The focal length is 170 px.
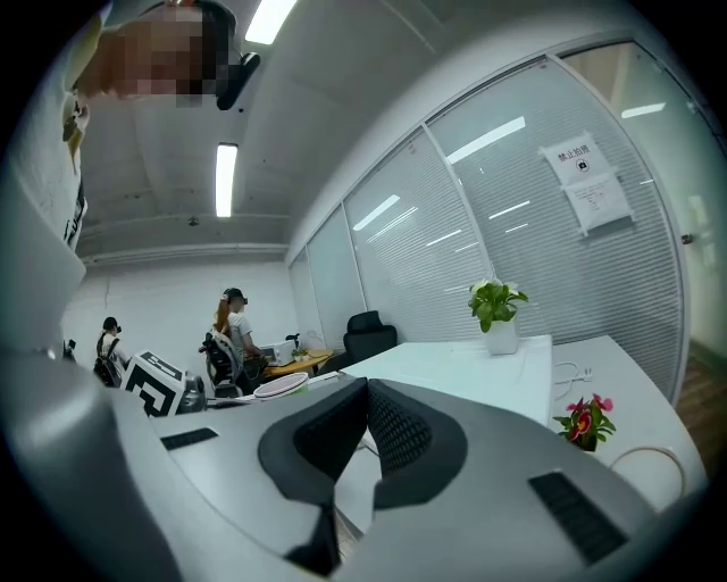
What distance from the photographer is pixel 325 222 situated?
216.1 cm

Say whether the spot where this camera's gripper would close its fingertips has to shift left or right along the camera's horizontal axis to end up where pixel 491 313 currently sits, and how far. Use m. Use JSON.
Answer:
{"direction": "right", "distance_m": 0.223}

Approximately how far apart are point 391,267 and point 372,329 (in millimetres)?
556

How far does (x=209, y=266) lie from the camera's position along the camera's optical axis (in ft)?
9.002

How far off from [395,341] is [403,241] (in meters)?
0.814

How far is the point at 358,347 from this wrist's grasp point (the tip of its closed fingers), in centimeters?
149.6

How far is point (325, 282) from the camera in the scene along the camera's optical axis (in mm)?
2305

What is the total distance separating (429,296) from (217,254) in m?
3.677

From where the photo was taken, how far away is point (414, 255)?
1241mm

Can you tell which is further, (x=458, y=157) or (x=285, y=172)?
(x=285, y=172)

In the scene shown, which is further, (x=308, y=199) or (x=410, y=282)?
(x=308, y=199)

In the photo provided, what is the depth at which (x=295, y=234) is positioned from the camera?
2.961 meters

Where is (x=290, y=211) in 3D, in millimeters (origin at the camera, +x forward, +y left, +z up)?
(3152, 1526, 1639)

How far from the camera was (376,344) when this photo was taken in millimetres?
1428

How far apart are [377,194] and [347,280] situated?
0.944m

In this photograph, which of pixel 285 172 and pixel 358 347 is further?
pixel 285 172

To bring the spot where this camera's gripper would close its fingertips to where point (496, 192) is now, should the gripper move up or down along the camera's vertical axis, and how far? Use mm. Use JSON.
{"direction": "up", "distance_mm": 618}

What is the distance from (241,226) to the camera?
3072mm

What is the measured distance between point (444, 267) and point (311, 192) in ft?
7.699

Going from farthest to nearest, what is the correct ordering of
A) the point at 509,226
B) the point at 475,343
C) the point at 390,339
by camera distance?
1. the point at 390,339
2. the point at 509,226
3. the point at 475,343

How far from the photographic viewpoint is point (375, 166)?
1391 mm

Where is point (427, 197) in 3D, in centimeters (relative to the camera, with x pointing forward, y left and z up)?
(108.9, -44.8, 67.7)

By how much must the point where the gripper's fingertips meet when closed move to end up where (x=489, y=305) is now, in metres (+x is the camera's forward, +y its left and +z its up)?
(0.152, -0.222, 0.030)

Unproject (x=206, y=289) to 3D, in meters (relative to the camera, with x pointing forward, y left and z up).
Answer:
(2.641, 3.105, 0.056)

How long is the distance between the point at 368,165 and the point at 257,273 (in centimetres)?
304.5

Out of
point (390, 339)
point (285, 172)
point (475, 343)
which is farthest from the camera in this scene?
point (285, 172)

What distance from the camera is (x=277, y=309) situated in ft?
10.898
